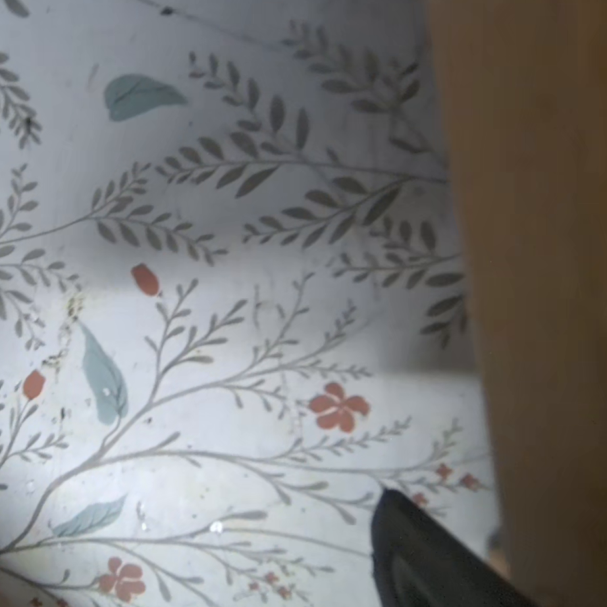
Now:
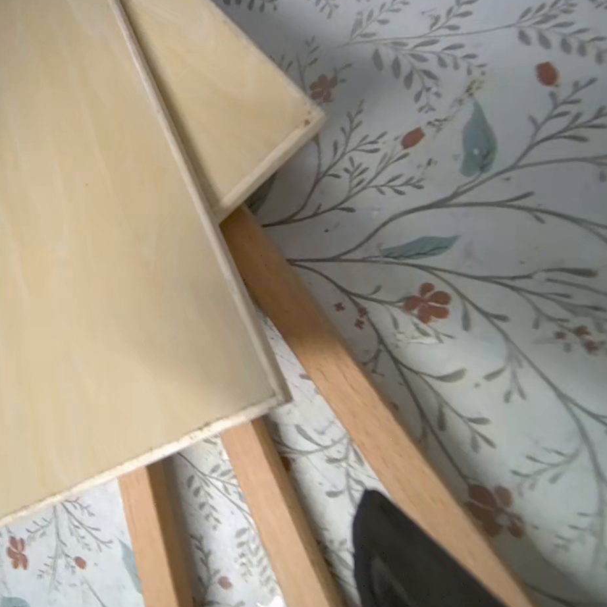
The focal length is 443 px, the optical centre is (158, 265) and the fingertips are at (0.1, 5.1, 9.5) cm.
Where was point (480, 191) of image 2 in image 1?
[127, 440]
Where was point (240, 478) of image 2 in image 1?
out of view
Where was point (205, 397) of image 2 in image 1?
out of view
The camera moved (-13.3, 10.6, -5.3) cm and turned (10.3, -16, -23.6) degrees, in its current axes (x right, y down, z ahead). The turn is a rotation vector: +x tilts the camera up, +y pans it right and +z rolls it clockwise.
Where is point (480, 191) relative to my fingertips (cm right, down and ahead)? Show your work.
In image 1: (127, 440)
Lens distortion: small
Without the rotation = (127, 440) rotated by (-10.3, 16, 23.6) degrees = (160, 533)
Disparity in y = 533 - 191 = 342 px
Pixels from centre = 533 - 265 = 268 px
Depth = (focal length * move down - pixels from centre * move ahead) / disparity = (443 * 10.6 - 268 * (-5.3)) / 342 = (4695.8 - (-1420.4)) / 342 = 6116.2 / 342 = 17.9 cm
Right of the camera ~ 13.0 cm
Down from the camera ~ -2.8 cm
Offset = (right, down, depth) - fingertips = (13.0, -2.8, 17.9) - (0.1, 5.1, 9.5) = (12.9, -7.9, 8.4) cm
Is that point where the fingertips would close? no
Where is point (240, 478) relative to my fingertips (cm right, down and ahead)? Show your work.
In image 1: out of view, so can't triangulate
Depth ~ 20.4 cm
Right of the camera ~ 3.8 cm
Down from the camera ~ 9.2 cm
Offset = (right, down, depth) - fingertips = (3.8, 9.2, 20.4) - (0.1, 5.1, 9.5) = (3.7, 4.1, 10.9) cm
Is that point where the fingertips would close? no
